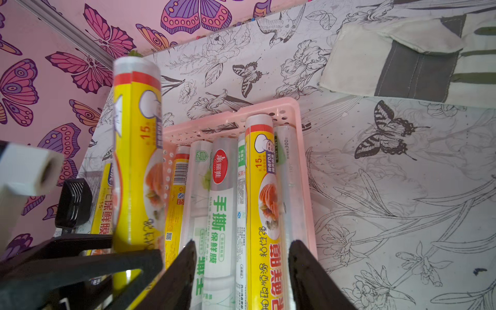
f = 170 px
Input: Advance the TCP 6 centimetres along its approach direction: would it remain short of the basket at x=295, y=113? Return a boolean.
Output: true
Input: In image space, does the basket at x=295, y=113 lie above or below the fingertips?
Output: above
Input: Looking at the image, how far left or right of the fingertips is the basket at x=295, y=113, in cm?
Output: right by 6.3
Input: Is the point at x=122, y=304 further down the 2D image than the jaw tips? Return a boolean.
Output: true
